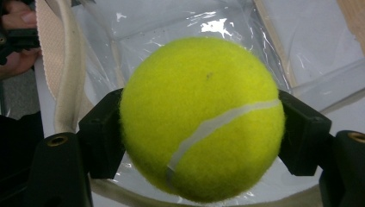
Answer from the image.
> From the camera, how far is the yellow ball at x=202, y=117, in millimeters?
I'd estimate 52 mm.
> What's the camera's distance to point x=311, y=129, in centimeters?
The camera is 6.8 cm from point x=311, y=129.
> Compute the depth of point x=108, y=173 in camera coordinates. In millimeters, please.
Maybe 73 mm.
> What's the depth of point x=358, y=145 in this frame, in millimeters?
It's about 61 mm away.
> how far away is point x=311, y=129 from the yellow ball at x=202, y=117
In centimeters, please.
4.5 cm or so.
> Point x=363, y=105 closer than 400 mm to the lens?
yes
